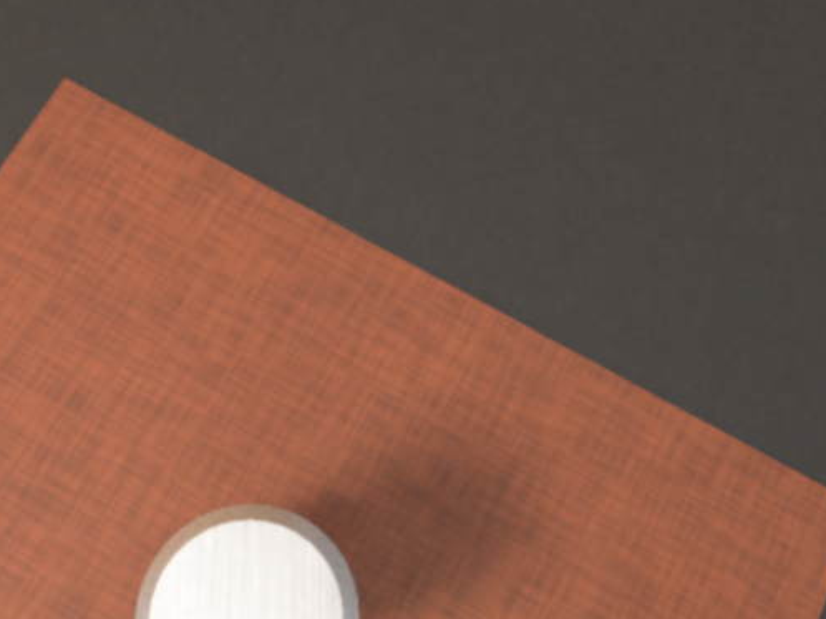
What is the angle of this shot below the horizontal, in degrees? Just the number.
74
